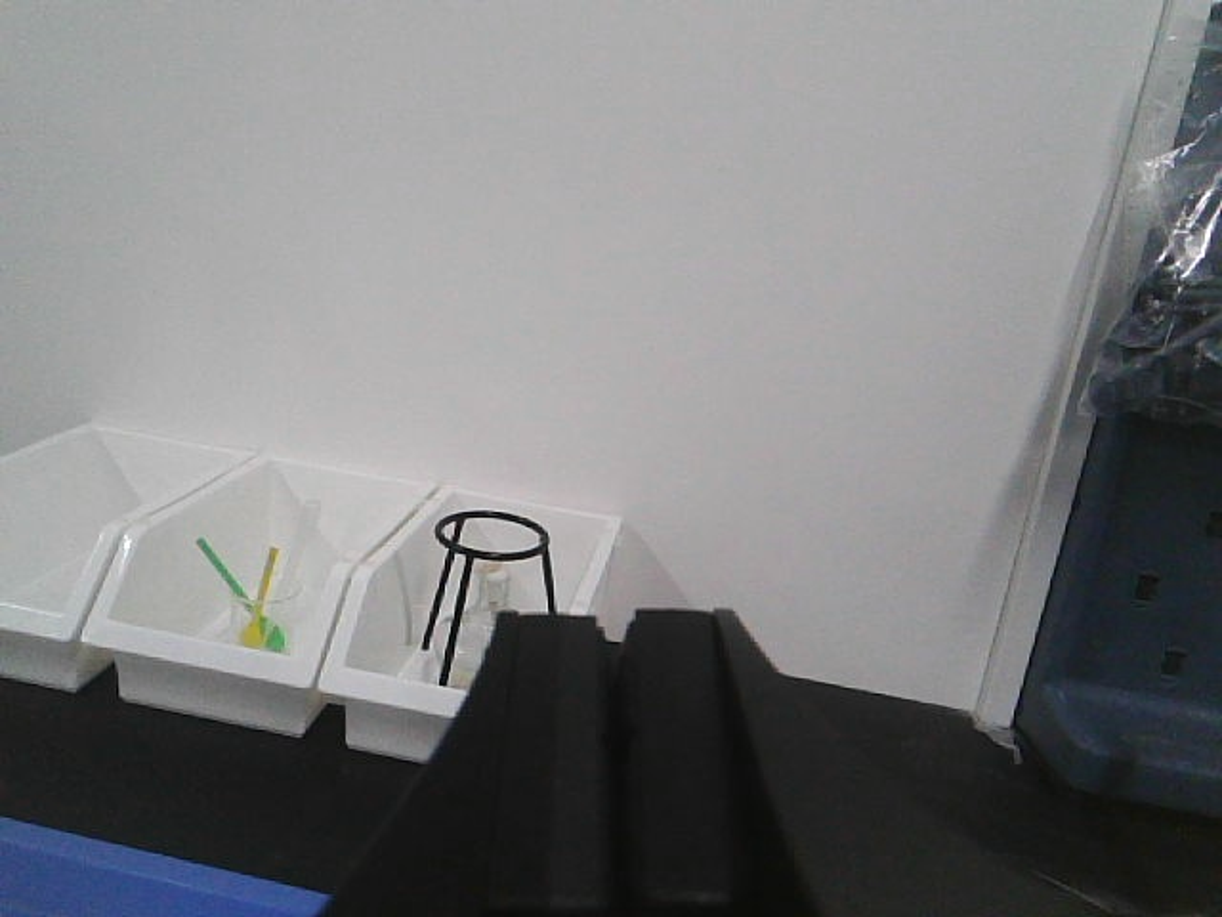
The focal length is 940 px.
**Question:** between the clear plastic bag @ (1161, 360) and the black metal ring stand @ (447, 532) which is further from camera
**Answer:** the black metal ring stand

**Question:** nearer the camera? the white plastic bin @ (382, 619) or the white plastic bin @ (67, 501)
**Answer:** the white plastic bin @ (382, 619)

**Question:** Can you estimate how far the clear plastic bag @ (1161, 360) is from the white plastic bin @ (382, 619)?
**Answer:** about 53.6 cm

